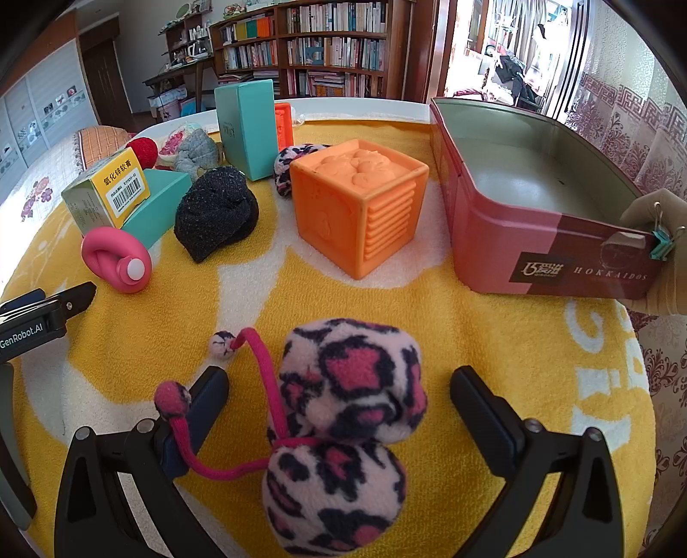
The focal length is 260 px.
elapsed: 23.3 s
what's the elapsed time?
23.3 s

Find the depth of point (460, 342). No need to be exact. Spell it out.
Thirteen centimetres

Which of the two, point (311, 171) or the pink tin at (537, 215), is further from the camera?
Point (311, 171)

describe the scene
A robot gripper is over a table with a yellow and white cloth, holding toys, small boxes and an open tin, with bookshelves in the background.

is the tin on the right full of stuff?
No, it looks empty.

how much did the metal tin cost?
Can't tell the tin's price from a photo.

how far apart the leopard-print plush toy at (344, 429) and the orange cube at (361, 206)
No need to be exact. Spell it out.
Nine centimetres

